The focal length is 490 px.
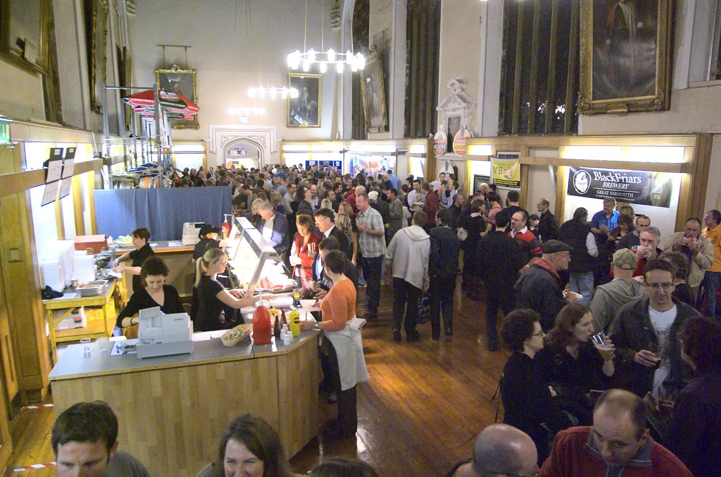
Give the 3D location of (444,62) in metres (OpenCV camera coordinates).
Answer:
(2.18, -4.59, 12.84)

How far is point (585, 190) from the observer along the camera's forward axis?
27.1 feet

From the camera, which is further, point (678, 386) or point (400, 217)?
point (400, 217)

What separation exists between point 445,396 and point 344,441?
3.97 ft

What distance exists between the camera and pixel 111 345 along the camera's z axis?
361 centimetres

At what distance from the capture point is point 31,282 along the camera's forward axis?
4.61m

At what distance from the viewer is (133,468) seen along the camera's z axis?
212cm

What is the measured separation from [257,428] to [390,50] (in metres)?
15.9

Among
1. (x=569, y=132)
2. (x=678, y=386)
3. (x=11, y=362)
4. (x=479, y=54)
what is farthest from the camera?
(x=479, y=54)

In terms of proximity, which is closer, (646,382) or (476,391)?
(646,382)

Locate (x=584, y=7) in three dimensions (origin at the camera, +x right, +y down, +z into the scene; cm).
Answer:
(354, -365, 778)

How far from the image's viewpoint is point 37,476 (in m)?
3.56

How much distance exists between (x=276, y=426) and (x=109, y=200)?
19.8 feet

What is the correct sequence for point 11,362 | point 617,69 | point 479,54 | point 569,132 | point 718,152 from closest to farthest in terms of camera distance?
point 11,362
point 718,152
point 617,69
point 569,132
point 479,54

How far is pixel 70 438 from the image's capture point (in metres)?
1.91

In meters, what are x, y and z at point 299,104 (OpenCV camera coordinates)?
(-2.72, -5.99, 22.05)

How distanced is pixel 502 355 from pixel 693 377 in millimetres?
3460

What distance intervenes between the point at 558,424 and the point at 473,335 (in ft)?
11.5

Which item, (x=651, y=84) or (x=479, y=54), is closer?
(x=651, y=84)

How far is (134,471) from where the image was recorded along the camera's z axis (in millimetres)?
2117

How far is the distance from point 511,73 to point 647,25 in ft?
14.2

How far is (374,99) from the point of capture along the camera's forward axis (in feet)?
58.5

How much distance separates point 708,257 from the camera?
5.20m
